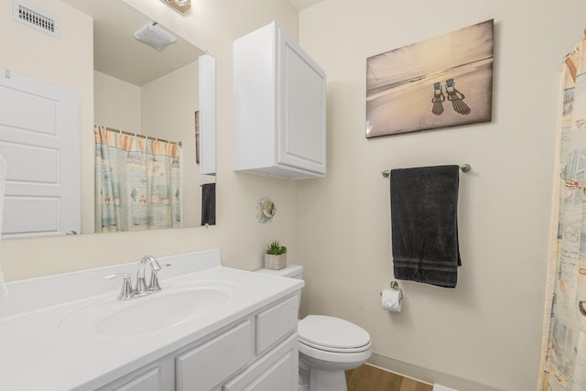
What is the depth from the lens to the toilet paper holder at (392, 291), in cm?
174.1
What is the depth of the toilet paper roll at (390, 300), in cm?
168.1
